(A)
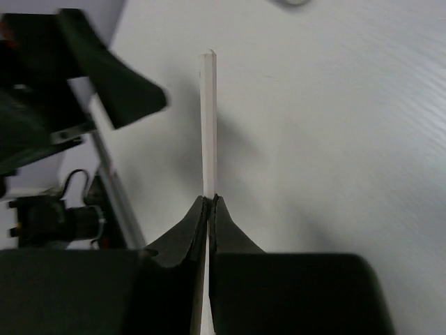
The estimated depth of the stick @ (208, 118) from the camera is 135 mm.
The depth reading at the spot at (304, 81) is 255 mm.
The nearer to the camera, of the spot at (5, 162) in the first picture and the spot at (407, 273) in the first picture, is the spot at (5, 162) in the first picture.
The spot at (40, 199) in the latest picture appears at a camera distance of 445 mm.
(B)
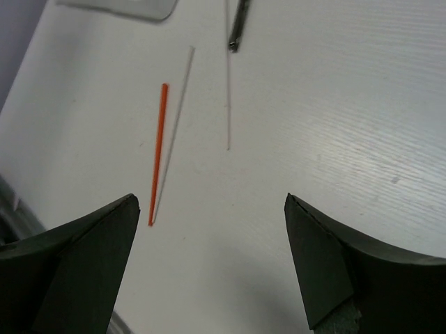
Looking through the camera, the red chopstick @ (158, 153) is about 352 mm away.
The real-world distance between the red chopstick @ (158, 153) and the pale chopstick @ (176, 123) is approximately 45 mm.
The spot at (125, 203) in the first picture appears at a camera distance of 494 mm.
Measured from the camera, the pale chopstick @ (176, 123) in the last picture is 349 mm away.
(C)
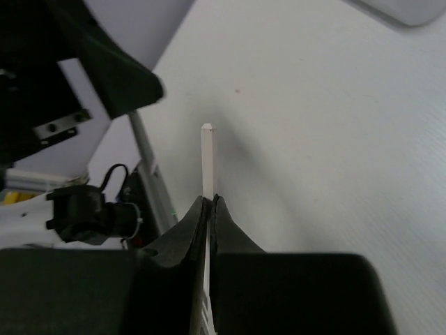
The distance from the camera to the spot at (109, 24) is 525 mm.
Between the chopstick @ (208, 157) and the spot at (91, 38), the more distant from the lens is the spot at (91, 38).
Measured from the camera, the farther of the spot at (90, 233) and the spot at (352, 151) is the spot at (90, 233).
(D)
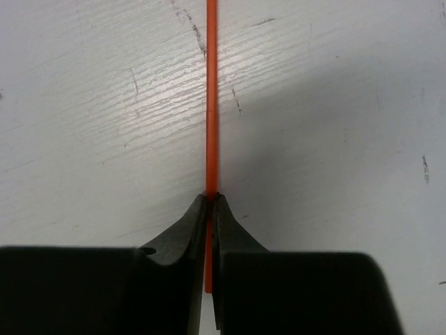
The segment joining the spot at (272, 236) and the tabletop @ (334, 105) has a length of 77 mm.
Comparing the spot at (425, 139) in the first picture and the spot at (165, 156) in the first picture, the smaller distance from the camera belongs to the spot at (425, 139) in the first picture.
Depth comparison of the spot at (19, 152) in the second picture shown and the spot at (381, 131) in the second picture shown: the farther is the spot at (19, 152) in the second picture shown.
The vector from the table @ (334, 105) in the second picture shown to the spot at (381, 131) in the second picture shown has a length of 48 mm.
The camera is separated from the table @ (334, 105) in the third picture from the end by 257 mm.
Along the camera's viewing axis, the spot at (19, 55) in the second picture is 614 mm out.
